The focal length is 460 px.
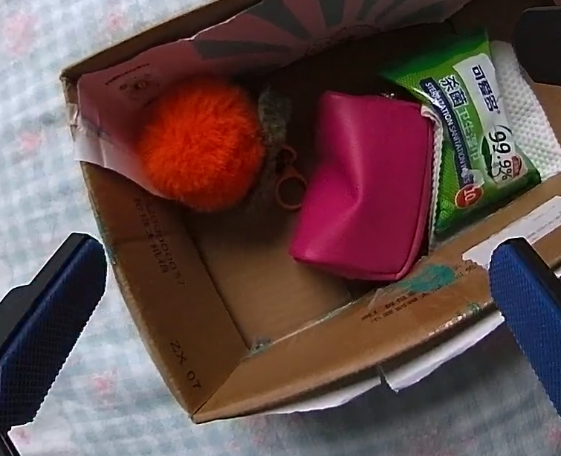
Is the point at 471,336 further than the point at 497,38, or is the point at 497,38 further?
the point at 497,38

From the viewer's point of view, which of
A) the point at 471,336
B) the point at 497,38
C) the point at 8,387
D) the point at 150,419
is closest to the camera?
the point at 8,387

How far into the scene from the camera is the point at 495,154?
0.23 m

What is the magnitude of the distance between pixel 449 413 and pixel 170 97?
0.840 feet

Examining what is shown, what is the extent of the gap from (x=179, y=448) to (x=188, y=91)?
23.5 centimetres

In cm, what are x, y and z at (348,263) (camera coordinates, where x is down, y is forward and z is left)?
(1.9, 23.5, -3.4)

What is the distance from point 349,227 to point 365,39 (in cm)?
12.7

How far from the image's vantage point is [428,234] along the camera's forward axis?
0.841 feet

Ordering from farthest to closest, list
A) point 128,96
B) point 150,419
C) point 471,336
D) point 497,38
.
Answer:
point 150,419
point 497,38
point 128,96
point 471,336

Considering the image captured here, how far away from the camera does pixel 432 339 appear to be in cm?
18.4

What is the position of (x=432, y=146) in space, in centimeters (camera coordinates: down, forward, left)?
(-4.3, 24.0, -8.4)

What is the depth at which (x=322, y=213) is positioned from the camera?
9.53 inches

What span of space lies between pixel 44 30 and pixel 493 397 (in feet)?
1.37

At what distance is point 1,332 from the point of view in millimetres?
81

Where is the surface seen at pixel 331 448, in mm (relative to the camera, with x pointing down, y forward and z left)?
(148, 276, -31)

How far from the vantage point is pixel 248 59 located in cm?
24.0

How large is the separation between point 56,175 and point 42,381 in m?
0.24

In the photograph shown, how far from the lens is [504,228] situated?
0.23 metres

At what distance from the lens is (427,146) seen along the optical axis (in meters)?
0.24

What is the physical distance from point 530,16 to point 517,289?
66 mm

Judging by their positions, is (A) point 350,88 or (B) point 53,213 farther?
(B) point 53,213

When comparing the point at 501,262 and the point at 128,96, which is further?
the point at 128,96

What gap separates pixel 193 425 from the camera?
0.937 feet
